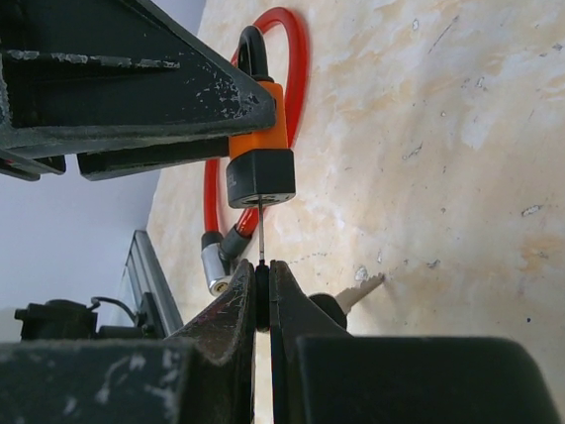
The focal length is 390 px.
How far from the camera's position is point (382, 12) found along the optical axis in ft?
0.727

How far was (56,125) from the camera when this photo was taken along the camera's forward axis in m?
0.114

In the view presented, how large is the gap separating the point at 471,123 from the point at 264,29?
0.844 ft

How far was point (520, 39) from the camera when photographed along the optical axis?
147mm

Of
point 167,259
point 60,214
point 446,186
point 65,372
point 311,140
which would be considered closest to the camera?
point 65,372

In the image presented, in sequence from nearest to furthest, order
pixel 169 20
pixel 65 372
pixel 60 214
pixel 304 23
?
pixel 65 372 < pixel 169 20 < pixel 304 23 < pixel 60 214

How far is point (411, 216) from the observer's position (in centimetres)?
17.7

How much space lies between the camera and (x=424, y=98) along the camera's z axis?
0.183 metres

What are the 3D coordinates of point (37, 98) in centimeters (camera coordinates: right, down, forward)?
(-7.2, -3.3, 11.2)

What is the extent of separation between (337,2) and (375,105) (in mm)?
101

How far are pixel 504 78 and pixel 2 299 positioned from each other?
799mm

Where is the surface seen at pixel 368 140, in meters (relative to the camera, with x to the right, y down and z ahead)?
(0.047, -0.039, 0.212)

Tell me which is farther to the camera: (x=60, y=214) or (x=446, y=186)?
(x=60, y=214)

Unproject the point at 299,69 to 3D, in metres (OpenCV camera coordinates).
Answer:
(0.012, -0.103, 0.281)

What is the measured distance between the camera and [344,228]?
0.215 meters

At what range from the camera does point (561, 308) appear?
0.119 m

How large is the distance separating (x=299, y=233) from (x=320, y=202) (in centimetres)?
2.7

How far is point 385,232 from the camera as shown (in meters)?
0.188

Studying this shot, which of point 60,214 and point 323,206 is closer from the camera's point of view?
point 323,206

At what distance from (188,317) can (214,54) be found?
32.8 centimetres

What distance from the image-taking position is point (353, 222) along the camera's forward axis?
21.0cm

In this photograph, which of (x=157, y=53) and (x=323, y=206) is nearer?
(x=157, y=53)

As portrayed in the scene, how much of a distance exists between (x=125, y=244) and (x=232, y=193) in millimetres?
650
